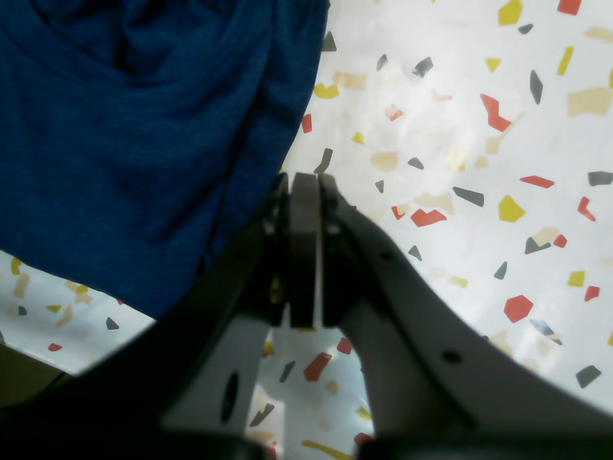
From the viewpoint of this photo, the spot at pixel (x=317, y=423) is 0.20 meters away.
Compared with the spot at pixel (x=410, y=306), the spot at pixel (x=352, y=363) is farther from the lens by 0.13 meters.
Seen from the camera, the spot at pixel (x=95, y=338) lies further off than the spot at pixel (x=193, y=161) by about 0.04 meters.
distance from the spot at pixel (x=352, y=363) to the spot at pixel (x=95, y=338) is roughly 0.16 meters
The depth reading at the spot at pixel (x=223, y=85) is 0.18 meters.
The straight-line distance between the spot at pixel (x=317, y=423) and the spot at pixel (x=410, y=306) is 0.17 meters.
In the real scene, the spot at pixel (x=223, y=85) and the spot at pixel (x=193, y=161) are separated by 0.04 meters, point to point.
